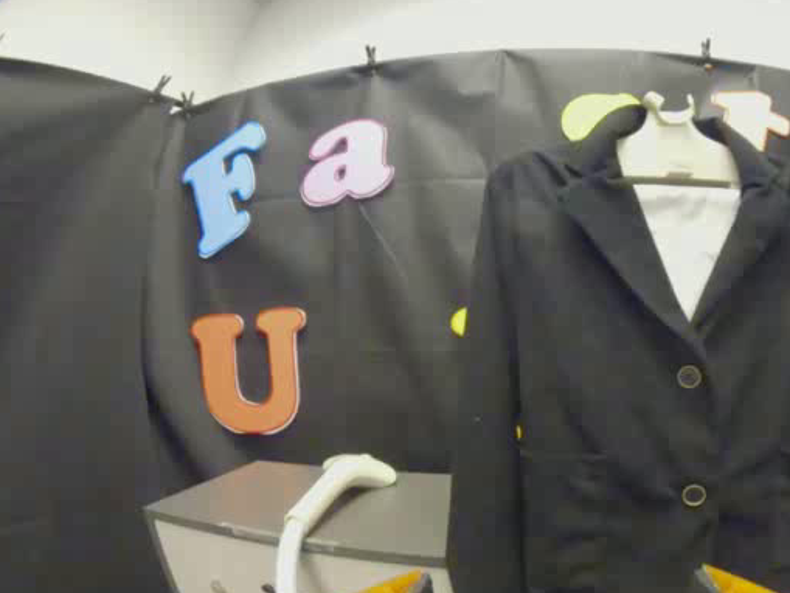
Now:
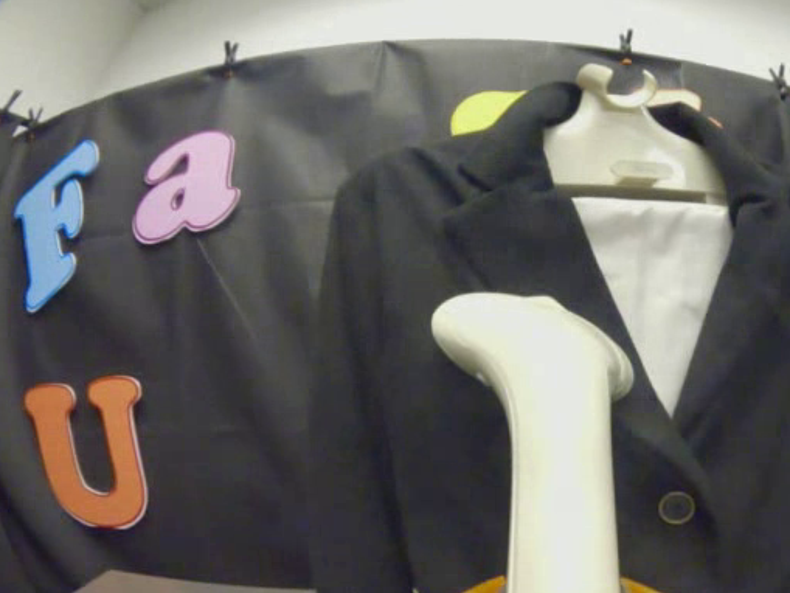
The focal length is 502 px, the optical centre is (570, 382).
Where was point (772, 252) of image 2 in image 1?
[762, 220]
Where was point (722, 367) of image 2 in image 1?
[723, 290]
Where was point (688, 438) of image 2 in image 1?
[697, 332]
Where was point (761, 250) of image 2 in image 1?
[754, 219]
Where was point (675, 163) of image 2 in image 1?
[707, 161]
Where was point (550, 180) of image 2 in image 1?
[620, 173]
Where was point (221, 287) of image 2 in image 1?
[379, 242]
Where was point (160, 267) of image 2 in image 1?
[325, 225]
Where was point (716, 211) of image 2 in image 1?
[731, 193]
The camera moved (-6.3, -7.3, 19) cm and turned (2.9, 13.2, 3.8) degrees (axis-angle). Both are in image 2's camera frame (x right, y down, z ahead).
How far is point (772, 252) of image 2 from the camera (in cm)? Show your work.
In image 1: (762, 220)
Lens distortion: too large to triangulate
Estimated depth ~ 30.9 cm
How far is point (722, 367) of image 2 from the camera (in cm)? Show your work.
In image 1: (723, 290)
Lens distortion: too large to triangulate
Estimated depth ~ 30.1 cm
